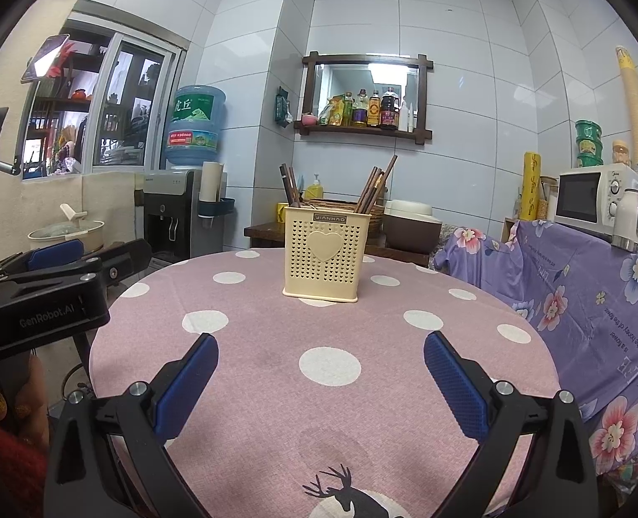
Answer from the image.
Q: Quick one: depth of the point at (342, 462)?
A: 14.5cm
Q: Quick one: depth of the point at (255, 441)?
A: 15.7cm
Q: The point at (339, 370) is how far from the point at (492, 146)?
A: 145.6cm
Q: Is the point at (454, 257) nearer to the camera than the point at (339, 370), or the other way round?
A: The point at (339, 370)
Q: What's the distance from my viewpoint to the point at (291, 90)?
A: 123.4cm
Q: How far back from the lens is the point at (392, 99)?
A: 111.2cm
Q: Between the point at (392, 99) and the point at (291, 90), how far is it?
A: 56.5cm
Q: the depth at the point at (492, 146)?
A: 109.0cm
